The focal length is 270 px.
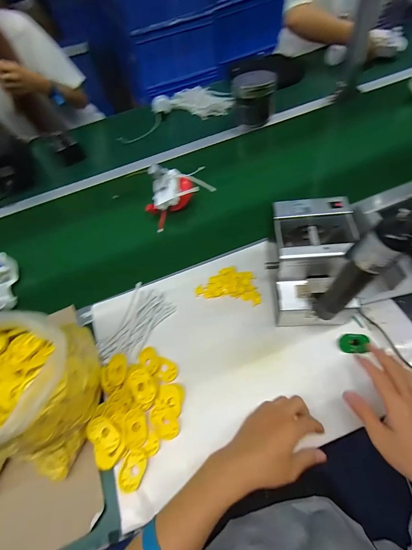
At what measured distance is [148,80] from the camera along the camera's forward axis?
1667 mm

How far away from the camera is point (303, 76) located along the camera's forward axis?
3.275 feet

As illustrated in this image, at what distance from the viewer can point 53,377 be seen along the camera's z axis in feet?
1.071

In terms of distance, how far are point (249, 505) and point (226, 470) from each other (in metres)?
0.215

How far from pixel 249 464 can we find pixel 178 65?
1964mm

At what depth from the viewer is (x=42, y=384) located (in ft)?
1.044

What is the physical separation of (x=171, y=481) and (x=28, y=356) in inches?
11.02

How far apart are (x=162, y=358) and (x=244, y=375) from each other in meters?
0.152

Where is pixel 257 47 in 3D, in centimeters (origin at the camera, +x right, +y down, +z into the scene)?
(27.5, -122.4, 143.9)

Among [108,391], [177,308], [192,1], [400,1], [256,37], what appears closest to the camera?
[108,391]

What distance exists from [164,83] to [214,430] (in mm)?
1921

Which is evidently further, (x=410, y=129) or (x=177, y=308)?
(x=410, y=129)

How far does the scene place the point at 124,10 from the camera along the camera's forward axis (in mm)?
1513

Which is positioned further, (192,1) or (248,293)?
(192,1)

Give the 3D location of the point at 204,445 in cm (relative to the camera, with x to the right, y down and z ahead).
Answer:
(-0.2, 27.7, 43.5)

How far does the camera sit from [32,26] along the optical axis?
0.851m

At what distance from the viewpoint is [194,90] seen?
97.2 cm

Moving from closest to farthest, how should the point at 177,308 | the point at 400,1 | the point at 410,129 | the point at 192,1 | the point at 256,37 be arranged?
the point at 177,308 → the point at 410,129 → the point at 400,1 → the point at 256,37 → the point at 192,1

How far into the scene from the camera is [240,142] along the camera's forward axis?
0.909 m

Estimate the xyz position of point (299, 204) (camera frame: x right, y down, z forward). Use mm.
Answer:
(160, -121, 457)

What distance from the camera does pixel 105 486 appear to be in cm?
40.3

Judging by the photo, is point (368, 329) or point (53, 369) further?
point (368, 329)

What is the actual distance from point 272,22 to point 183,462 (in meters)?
1.853
